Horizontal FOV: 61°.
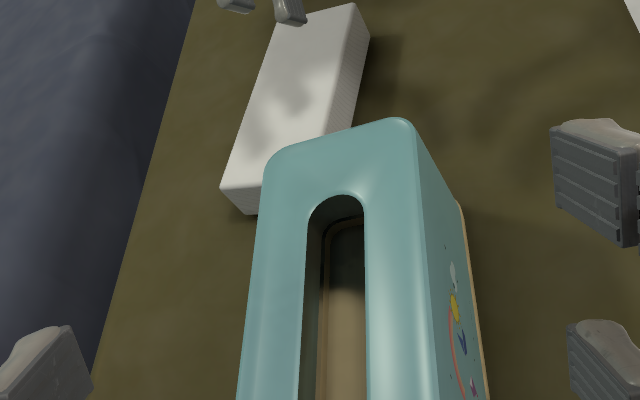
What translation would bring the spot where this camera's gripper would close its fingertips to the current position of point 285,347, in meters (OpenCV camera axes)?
(-0.015, 0.039, 0.107)

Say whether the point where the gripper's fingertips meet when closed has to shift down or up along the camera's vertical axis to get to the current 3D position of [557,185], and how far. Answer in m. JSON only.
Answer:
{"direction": "up", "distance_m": 0.033}

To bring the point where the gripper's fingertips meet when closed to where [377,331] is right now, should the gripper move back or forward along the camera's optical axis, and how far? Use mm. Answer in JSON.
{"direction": "forward", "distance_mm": 92}

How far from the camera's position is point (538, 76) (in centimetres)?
40.4

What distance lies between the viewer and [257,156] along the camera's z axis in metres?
0.42

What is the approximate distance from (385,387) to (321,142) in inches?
5.80

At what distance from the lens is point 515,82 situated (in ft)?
1.34

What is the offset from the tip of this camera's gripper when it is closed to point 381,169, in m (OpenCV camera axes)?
(0.034, -0.046, 0.142)

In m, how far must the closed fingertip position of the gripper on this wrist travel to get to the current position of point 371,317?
0.10

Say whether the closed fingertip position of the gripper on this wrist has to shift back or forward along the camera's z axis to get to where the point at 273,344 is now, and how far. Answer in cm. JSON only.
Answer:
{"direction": "forward", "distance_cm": 11.0}

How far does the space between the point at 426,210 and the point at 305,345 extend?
0.12 m

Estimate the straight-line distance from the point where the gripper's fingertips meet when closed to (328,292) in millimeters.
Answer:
230

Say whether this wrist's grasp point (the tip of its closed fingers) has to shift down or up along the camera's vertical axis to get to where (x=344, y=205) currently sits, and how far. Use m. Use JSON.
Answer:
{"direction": "up", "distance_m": 0.026}

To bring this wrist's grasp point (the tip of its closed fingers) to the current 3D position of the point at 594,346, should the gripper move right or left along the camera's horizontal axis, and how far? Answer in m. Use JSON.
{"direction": "right", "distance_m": 0.069}

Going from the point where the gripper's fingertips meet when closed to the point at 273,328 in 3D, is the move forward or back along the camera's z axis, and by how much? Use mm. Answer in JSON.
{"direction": "forward", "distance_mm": 115}

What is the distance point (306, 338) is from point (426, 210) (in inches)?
4.66

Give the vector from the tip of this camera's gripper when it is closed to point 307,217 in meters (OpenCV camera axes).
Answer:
(-0.006, -0.020, 0.146)

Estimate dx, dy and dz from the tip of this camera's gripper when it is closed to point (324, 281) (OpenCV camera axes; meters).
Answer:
(0.004, 0.026, 0.226)

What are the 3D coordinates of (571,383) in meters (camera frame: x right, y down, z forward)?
(0.068, 0.050, 0.147)

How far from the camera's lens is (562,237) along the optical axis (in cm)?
32.8
